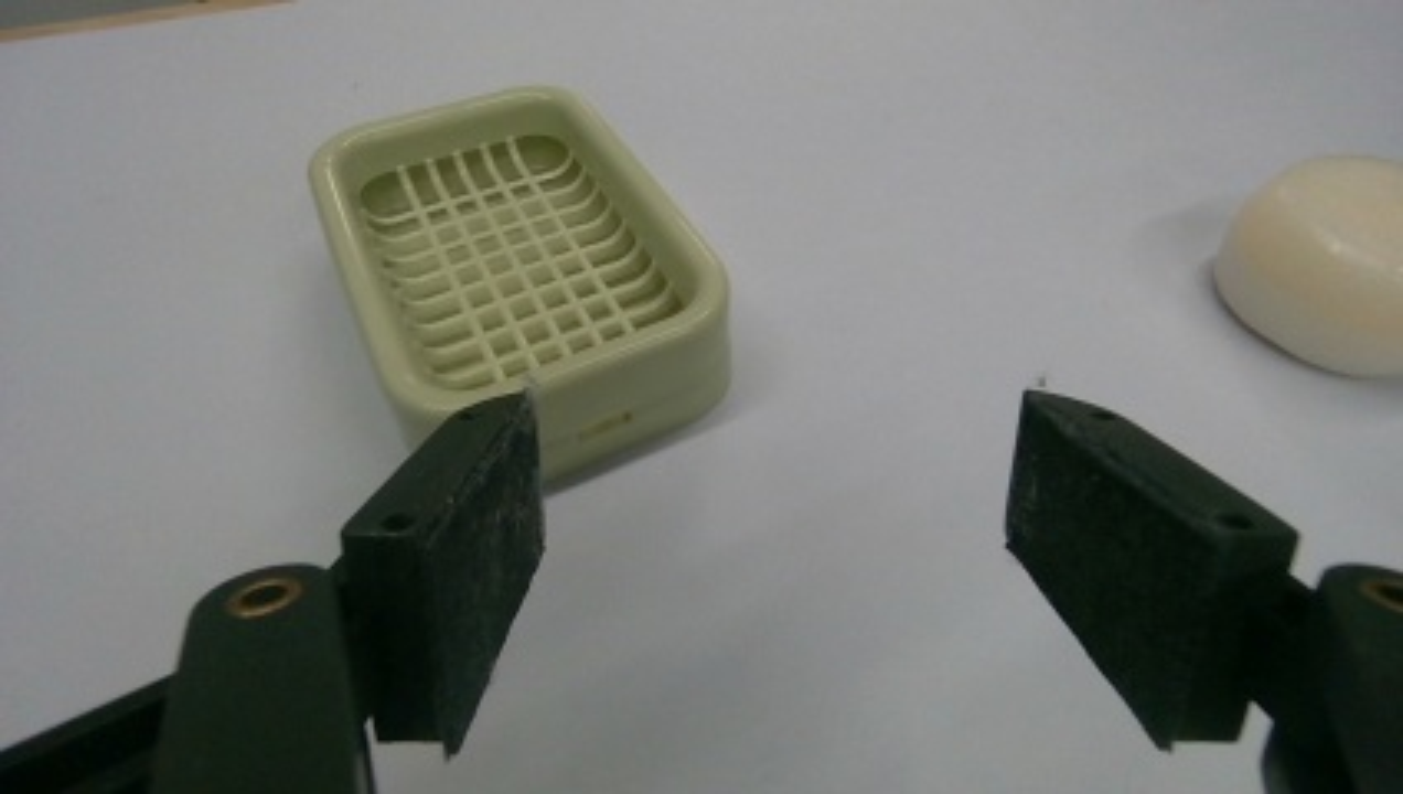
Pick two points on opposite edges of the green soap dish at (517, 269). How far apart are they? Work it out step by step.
Physical size ≈ 8.3 cm
Opposite edges: (364, 340), (682, 218)
Size in pixels = √((682 − 364)² + (340 − 218)²) = 341 px
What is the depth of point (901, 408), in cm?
19.2
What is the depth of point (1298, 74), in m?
0.310
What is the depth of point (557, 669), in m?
0.148
